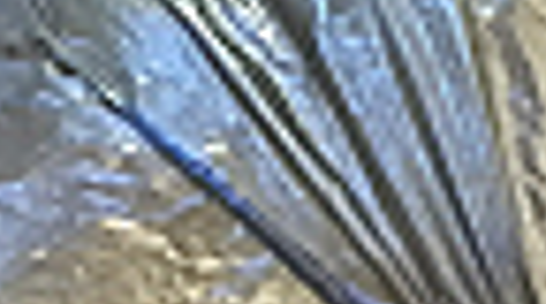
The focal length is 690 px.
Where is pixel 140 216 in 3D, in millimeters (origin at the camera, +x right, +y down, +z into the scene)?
(-25, 13, 141)

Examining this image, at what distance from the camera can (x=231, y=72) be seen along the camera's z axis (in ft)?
0.46

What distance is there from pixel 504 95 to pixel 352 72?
29 millimetres

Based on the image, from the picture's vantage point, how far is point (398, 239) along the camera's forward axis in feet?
0.41

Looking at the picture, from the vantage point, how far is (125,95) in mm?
145

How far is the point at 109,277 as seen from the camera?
0.462 ft

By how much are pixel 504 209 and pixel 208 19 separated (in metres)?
0.07

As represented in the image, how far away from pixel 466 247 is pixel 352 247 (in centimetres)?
2.1

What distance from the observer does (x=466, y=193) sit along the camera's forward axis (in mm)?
120

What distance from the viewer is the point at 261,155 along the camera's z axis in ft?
0.44

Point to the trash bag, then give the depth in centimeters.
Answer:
(398, 117), 12.7 centimeters

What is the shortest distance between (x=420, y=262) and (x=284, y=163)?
0.03 metres

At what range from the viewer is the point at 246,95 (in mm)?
137

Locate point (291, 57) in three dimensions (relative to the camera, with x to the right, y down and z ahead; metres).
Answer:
(0.004, -0.018, 0.136)

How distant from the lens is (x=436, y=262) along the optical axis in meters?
0.12
